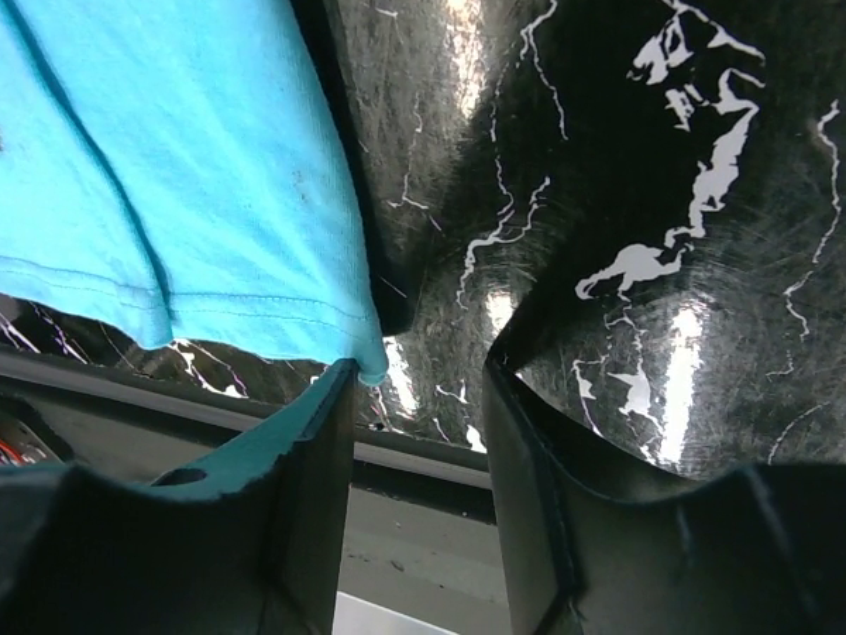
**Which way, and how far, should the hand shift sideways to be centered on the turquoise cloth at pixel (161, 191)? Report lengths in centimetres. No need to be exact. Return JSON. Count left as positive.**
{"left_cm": 7}

